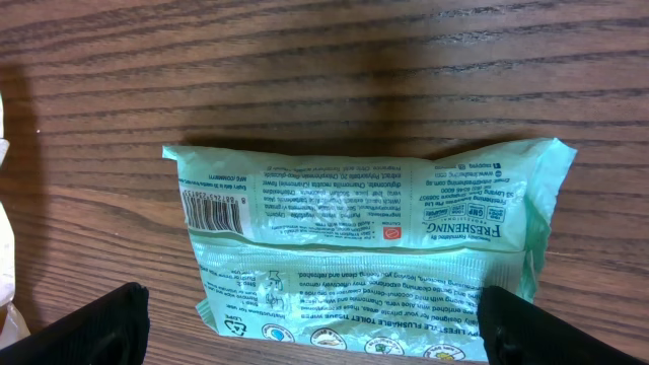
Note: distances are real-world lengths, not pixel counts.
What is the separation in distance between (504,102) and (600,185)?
0.137ft

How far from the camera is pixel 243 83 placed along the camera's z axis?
118 mm

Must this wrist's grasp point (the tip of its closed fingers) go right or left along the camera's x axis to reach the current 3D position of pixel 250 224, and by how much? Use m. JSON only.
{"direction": "left", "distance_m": 0.023}

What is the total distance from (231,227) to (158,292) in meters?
0.080

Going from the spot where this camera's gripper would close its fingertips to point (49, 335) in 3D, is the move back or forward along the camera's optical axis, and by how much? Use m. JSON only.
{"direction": "back", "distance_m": 0.031}

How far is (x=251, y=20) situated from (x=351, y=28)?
0.111 ft

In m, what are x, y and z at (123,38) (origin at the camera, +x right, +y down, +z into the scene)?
(-0.074, -0.053, 0.121)

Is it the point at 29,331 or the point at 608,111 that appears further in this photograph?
the point at 29,331

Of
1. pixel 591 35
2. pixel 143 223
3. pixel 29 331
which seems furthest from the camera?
pixel 29 331

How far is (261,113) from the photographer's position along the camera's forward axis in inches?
4.74

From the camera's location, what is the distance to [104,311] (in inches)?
2.99

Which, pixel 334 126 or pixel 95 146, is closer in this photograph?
pixel 334 126

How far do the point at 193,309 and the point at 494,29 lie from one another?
0.168 metres

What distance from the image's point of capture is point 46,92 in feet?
0.444

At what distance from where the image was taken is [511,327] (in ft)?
0.259

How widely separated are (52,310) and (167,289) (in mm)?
80

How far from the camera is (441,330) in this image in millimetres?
102

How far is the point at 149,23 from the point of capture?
118 mm

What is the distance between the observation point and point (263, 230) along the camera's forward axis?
10.6 centimetres

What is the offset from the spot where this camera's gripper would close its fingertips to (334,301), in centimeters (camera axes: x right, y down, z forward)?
(0.4, 0.5, 1.5)

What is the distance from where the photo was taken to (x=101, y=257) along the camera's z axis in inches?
6.26

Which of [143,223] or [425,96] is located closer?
[425,96]

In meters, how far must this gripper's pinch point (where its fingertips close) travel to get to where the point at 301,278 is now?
0.016

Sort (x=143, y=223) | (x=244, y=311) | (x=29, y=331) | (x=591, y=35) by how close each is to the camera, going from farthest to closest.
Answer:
(x=29, y=331)
(x=143, y=223)
(x=244, y=311)
(x=591, y=35)

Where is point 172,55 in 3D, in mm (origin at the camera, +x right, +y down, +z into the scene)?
(-54, -46, 120)

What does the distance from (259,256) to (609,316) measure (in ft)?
0.423

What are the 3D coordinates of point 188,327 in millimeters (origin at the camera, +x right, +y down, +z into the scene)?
(-67, 73, 163)
